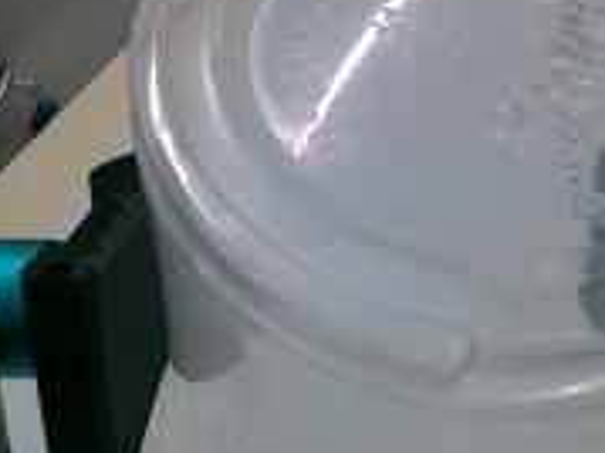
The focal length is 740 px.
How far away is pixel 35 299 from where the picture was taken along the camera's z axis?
7.7 cm

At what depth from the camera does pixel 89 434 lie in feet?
0.273

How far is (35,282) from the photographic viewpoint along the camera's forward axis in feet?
0.250

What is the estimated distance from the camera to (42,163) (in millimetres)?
489

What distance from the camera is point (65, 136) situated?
0.502 metres

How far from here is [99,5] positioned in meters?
1.585

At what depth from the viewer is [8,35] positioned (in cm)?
153.7

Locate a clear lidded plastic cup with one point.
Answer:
[485, 207]
